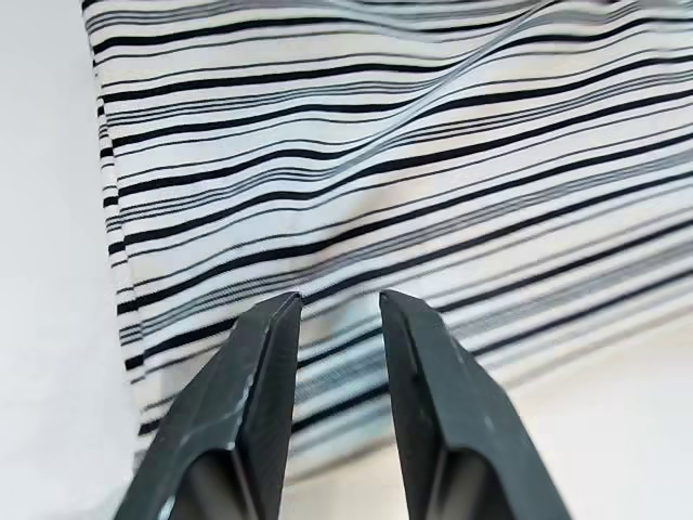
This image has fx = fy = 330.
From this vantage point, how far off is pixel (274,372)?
It's roughly 6.8 cm from the lens.

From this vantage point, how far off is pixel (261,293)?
It's roughly 11.8 cm from the lens.

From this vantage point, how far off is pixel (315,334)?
It's roughly 11.3 cm from the lens.

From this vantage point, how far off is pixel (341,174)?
It's roughly 13.2 cm from the lens.

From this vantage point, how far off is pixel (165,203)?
It's roughly 12.8 cm from the lens.

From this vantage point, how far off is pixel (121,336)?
It's roughly 11.7 cm from the lens.

